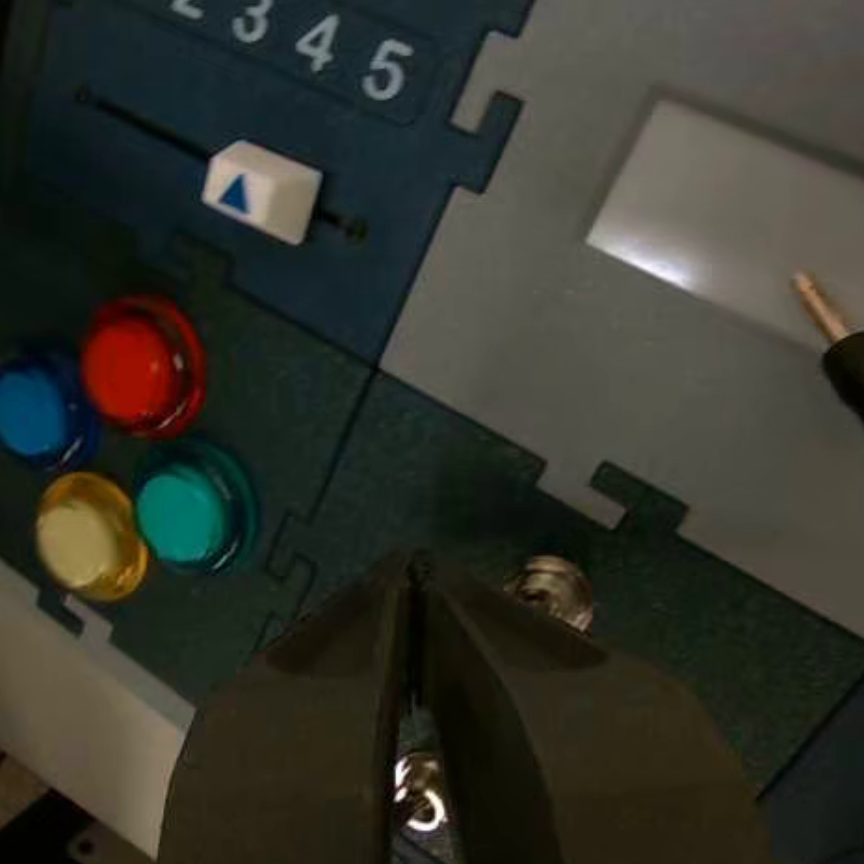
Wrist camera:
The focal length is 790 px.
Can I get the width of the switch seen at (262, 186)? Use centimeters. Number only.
1.4
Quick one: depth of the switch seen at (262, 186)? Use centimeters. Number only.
13.8
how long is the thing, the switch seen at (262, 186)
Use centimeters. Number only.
2.0
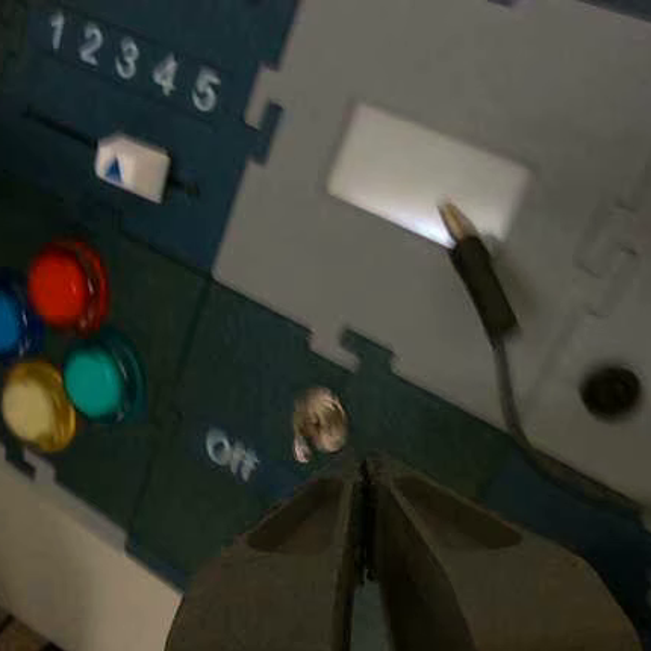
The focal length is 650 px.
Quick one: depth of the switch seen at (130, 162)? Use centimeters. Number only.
18.1
